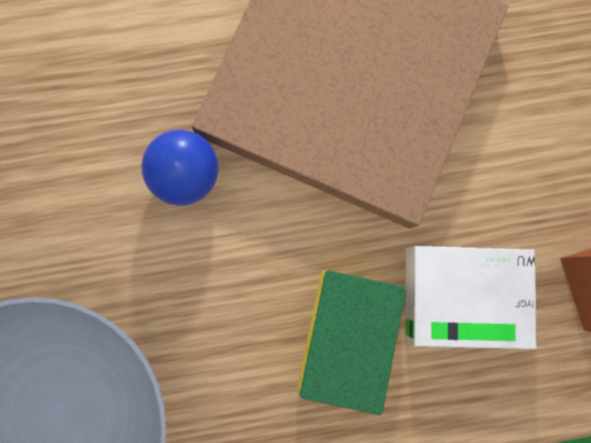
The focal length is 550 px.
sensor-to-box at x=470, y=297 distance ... 415 mm
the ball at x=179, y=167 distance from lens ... 384 mm
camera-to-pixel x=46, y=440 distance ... 410 mm
